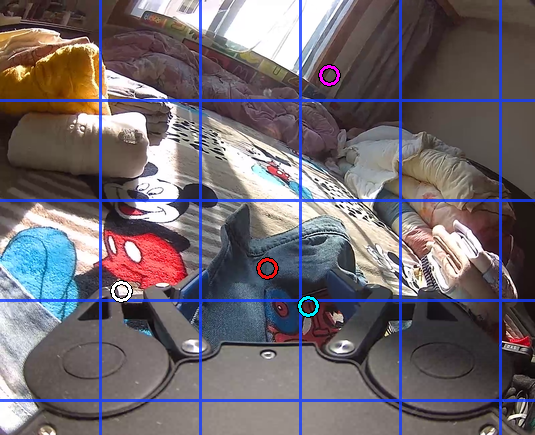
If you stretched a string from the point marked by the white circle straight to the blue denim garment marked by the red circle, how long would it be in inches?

5.8

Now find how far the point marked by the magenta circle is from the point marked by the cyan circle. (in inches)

69.2

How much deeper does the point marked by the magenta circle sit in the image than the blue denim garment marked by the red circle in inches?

51.2

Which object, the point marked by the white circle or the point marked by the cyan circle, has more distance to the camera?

point marked by the cyan circle

